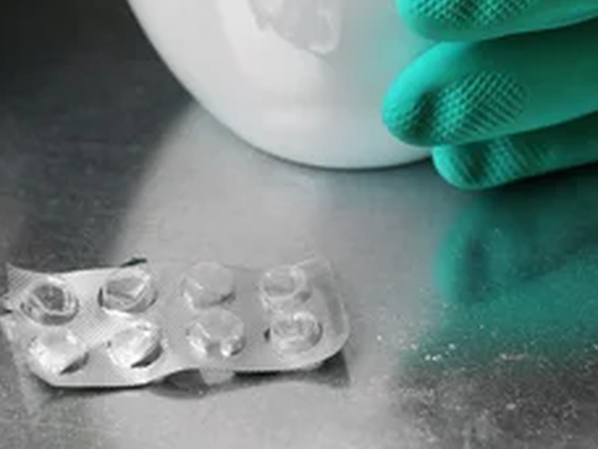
distance camera to the spot at pixel x=394, y=182 (cm): 51.3
Euclidean the blister pack at x=171, y=321–the spot at pixel x=100, y=82 (cm): 7.9
measured distance the spot at pixel x=64, y=295 to the spot at pixel x=394, y=182 (cm): 6.6
